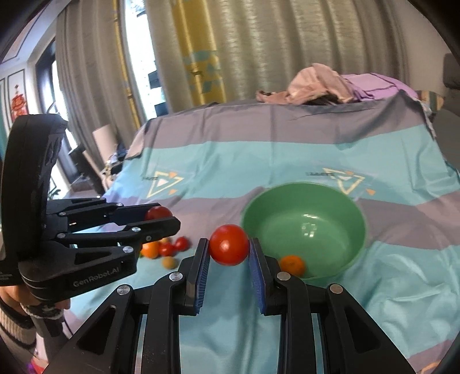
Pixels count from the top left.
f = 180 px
A rangefinder aimed at the orange fruit at (291,264) accidentally measured the tomato at (229,243) instead. Is the resulting reading for the orange fruit at (291,264) too high or too low?

Too low

If the tomato at (229,243) and the orange fruit at (291,264) were lined up directly in front of the lens without changing how far each is from it, which would be at least partly hidden, the orange fruit at (291,264) or the tomato at (229,243)?

The orange fruit

